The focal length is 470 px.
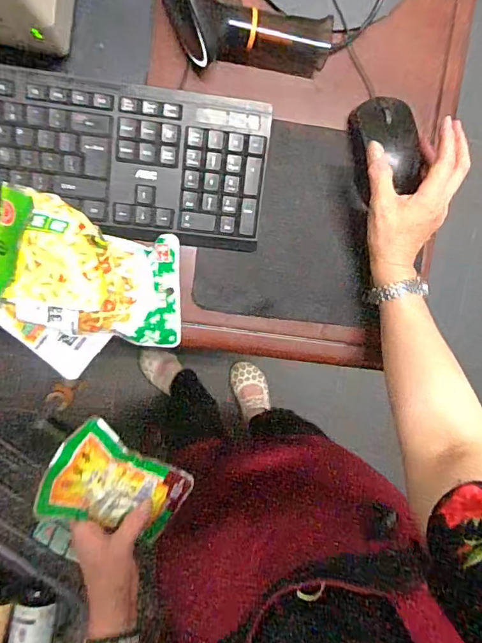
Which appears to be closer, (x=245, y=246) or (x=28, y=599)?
(x=245, y=246)

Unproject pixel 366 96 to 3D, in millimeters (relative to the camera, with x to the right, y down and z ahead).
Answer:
(127, -227, 471)

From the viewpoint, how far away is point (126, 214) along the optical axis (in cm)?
44.1

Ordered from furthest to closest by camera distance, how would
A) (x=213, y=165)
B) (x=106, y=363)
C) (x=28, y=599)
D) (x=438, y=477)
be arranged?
1. (x=106, y=363)
2. (x=28, y=599)
3. (x=213, y=165)
4. (x=438, y=477)

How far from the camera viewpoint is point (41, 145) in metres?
0.420

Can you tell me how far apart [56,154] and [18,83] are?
0.064 meters

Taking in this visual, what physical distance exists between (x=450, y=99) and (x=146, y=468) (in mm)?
499

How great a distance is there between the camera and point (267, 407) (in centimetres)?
120.3

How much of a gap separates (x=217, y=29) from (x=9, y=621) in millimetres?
900

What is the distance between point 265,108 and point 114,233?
18.3cm

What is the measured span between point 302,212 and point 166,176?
14.7 centimetres

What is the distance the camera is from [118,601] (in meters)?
0.455

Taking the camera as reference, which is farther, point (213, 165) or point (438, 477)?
point (213, 165)

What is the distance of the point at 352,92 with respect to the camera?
472mm

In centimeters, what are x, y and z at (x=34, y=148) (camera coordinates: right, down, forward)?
(-18.6, -15.5, 42.0)

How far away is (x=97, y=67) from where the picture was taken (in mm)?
436

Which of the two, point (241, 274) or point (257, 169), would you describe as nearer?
point (257, 169)

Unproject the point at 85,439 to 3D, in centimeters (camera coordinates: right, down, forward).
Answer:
(-15.7, 11.9, 47.2)

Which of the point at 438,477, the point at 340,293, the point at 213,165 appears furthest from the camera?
the point at 340,293

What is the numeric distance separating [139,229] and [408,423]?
305mm

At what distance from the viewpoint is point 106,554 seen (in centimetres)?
46.1

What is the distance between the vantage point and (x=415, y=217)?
16.62 inches

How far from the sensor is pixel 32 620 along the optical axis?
743mm
